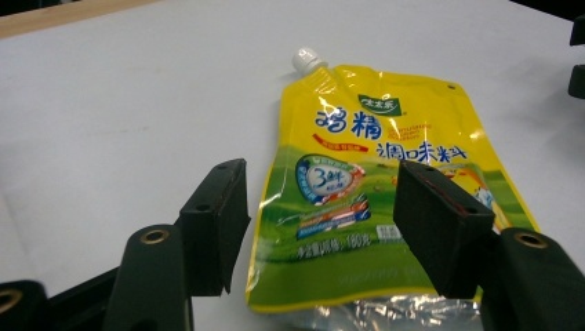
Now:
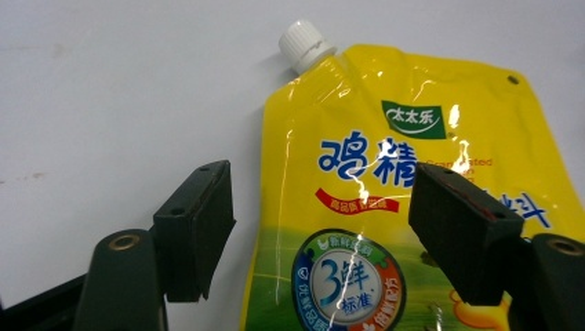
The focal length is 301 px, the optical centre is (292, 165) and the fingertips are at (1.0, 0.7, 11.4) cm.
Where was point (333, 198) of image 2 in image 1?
[323, 140]
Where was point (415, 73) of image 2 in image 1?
[382, 81]
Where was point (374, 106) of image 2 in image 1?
[353, 97]
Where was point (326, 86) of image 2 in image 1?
[320, 83]
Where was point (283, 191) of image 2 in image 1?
[292, 130]
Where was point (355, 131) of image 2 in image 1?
[338, 107]
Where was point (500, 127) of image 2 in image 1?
[439, 110]
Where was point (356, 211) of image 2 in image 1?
[339, 149]
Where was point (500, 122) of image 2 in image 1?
[440, 108]
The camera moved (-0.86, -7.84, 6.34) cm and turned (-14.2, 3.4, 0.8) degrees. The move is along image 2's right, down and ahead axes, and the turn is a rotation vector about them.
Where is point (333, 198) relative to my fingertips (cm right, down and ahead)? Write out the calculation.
Match in image 1: (323, 140)
Lens distortion: small
With the camera's turn undone = (323, 140) rotated by (14.2, -3.4, -0.8) degrees = (305, 62)
Disparity in y = 62 - 198 = -136 px
Pixels from centre = 62 - 165 = -103 px
Depth = (focal length * move down - pixels from centre * move ahead) / disparity = (301 * (-7.84) - (-103) * 6.34) / (-136) = (-2359.84 - (-653.02)) / (-136) = -1706.82 / (-136) = 12.6 cm
Right of the camera = (x - centre x) * depth / focal length = (333 - 292) * 12.6 / 301 = 1.7 cm
Down from the camera = (y - centre y) * depth / focal length = (198 - 165) * 12.6 / 301 = 1.4 cm
Offset = (right, down, depth) - fingertips = (1.7, 1.4, 12.6) - (1.0, 0.7, 11.4) = (0.7, 0.7, 1.2) cm
Would the fingertips close on that exact spot? maybe
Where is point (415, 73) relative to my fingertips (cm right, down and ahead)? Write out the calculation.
Match in image 1: (382, 81)
Lens distortion: small
With the camera's turn undone = (382, 81) rotated by (14.2, -3.4, -0.8) degrees = (370, -6)
Disparity in y = -6 - 73 = -79 px
Pixels from centre = -6 - 165 = -171 px
Depth = (focal length * move down - pixels from centre * move ahead) / disparity = (301 * (-7.84) - (-171) * 6.34) / (-79) = (-2359.84 - (-1084.14)) / (-79) = -1275.7 / (-79) = 16.1 cm
Right of the camera = (x - centre x) * depth / focal length = (415 - 292) * 16.1 / 301 = 6.6 cm
Down from the camera = (y - centre y) * depth / focal length = (73 - 165) * 16.1 / 301 = -4.9 cm
Offset = (right, down, depth) - fingertips = (6.6, -4.9, 16.1) - (1.0, 0.7, 11.4) = (5.6, -5.6, 4.7) cm
Would the fingertips close on that exact spot? no
